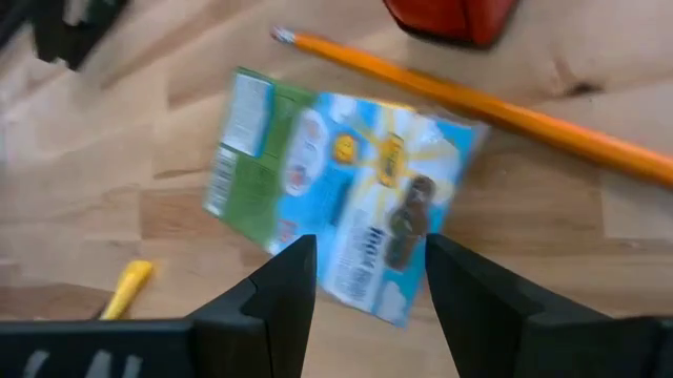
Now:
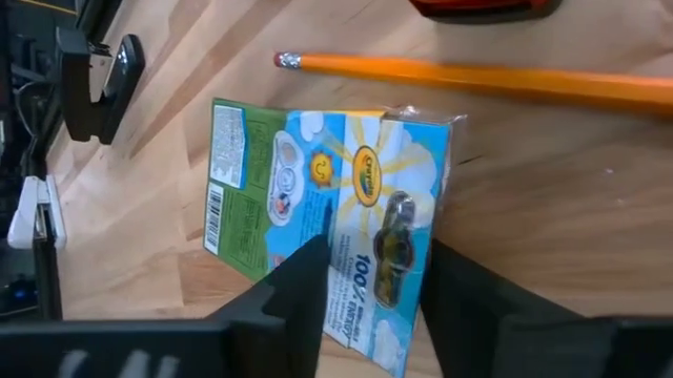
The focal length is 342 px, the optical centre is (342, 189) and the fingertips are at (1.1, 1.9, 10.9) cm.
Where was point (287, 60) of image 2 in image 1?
[284, 36]
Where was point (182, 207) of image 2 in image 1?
[154, 148]
